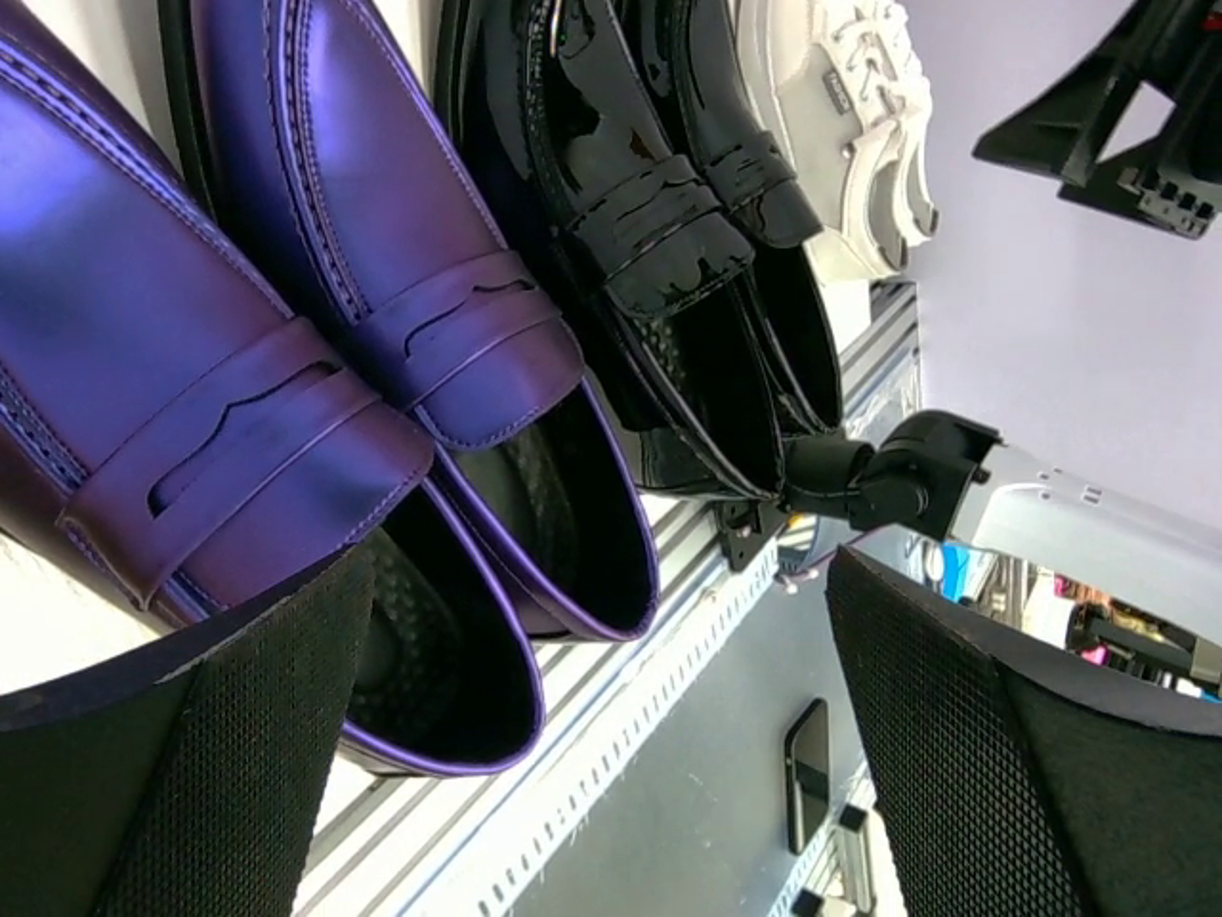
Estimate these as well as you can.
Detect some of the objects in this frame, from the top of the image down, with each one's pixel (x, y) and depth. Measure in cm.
black patent leather loafer: [684, 50], 36.1 cm
white sneaker: [841, 85], 47.2 cm
black patent leather loafer: [545, 104], 30.5 cm
purple leather loafer: [304, 127], 22.4 cm
purple leather loafer: [182, 444], 19.1 cm
black smartphone: [808, 740], 71.5 cm

